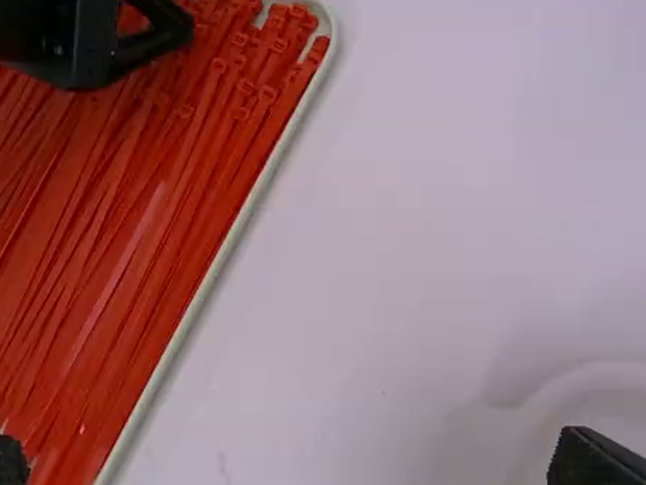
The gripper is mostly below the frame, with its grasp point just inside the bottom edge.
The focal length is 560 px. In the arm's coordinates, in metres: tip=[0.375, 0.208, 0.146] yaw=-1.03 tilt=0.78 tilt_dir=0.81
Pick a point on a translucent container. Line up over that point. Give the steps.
Translucent container: pixel (625, 403)
Spot straight below the gripper: (391, 438)
Offset right in the image ≈ 0.097 m
Offset up in the image ≈ 0.013 m
Image right, in the arm's axes = (cos(yaw), sin(yaw)) = (cos(-1.03), sin(-1.03)) = (0.515, -0.857)
Image up, in the arm's axes = (-sin(yaw), cos(yaw)) = (0.857, 0.515)
Move = offset right × image right + offset up × image up = 0.097 × (0.515, -0.857) + 0.013 × (0.857, 0.515) = (0.061, -0.076) m
Goal = tip + move = (0.375, 0.208) + (0.061, -0.076) = (0.436, 0.132) m
Length of the move = √(0.061² + (-0.076)²) = 0.097 m
Already lined up (within 0.02 m)? 0.097 ≥ 0.02, so no
